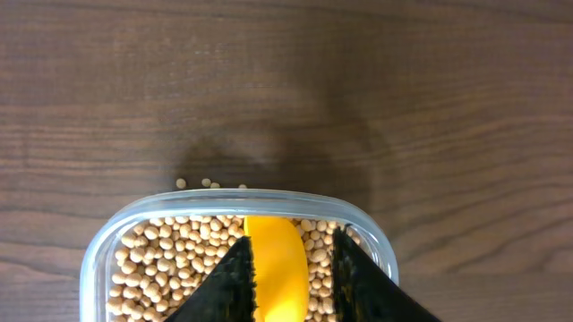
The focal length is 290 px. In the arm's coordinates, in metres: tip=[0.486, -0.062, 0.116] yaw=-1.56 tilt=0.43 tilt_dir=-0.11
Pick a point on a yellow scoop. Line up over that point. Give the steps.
Yellow scoop: pixel (279, 258)
Going straight down, the gripper lands at: (278, 223)
Offset right in the image ≈ 0.001 m
Offset up in the image ≈ -0.016 m
Image right, in the arm's axes = (cos(yaw), sin(yaw)) = (cos(-1.56), sin(-1.56)) = (0.011, -1.000)
Image up, in the arm's axes = (-sin(yaw), cos(yaw)) = (1.000, 0.011)
Move = offset right × image right + offset up × image up = 0.001 × (0.011, -1.000) + (-0.016) × (1.000, 0.011) = (-0.016, -0.001) m
Goal = tip + move = (0.486, -0.062) + (-0.016, -0.001) = (0.470, -0.063) m
Length of the move = √((-0.016)² + (-0.001)²) = 0.016 m
Lined up already (within 0.02 m)? 0.016 < 0.02, so yes
